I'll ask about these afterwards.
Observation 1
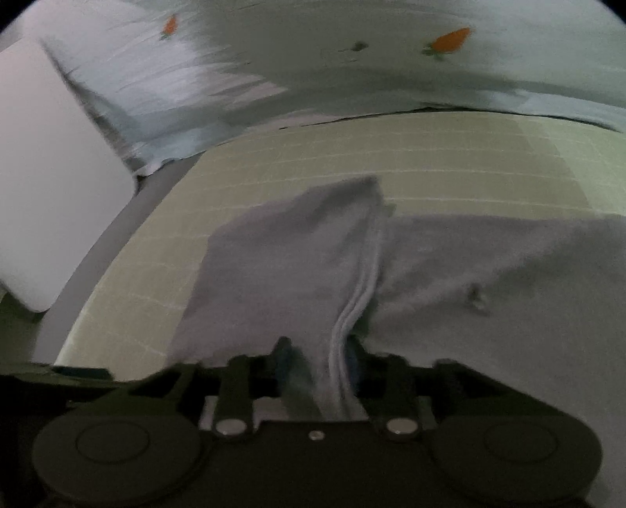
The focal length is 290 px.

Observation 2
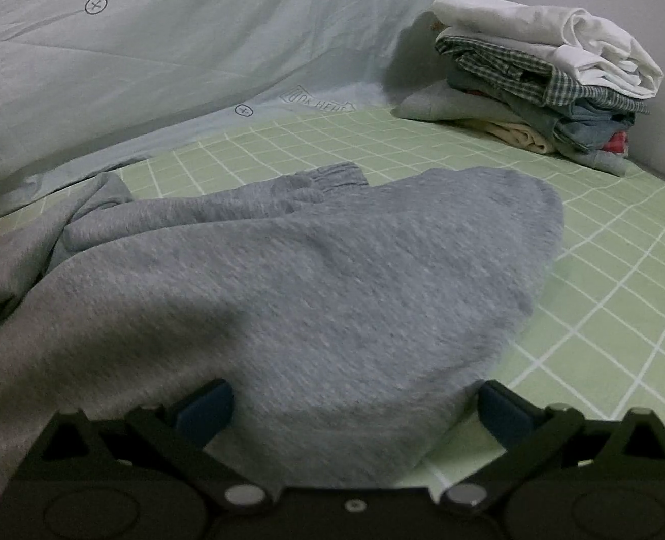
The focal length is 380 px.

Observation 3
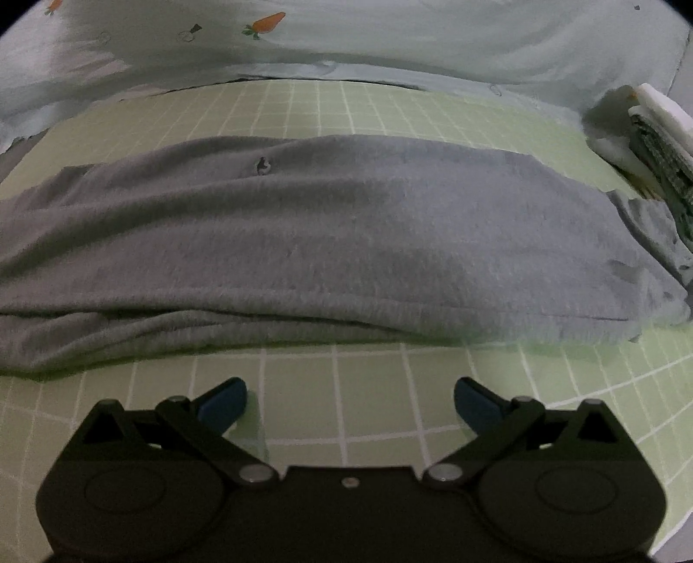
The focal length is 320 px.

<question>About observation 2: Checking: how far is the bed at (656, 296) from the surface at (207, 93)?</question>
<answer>56.4 cm</answer>
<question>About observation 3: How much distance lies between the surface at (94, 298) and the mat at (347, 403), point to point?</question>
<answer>17.6 cm</answer>
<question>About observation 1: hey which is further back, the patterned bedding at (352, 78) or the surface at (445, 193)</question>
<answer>the patterned bedding at (352, 78)</answer>
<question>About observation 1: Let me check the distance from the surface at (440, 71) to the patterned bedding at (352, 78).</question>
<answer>12.8 cm</answer>
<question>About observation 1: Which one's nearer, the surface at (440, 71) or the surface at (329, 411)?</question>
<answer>the surface at (329, 411)</answer>
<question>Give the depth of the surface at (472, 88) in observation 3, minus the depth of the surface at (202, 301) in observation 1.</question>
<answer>28.6 cm</answer>
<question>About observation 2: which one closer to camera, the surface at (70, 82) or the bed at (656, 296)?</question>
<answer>the bed at (656, 296)</answer>
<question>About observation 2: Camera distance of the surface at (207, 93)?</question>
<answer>47.6 cm</answer>
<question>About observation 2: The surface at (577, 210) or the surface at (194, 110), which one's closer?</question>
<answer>the surface at (577, 210)</answer>
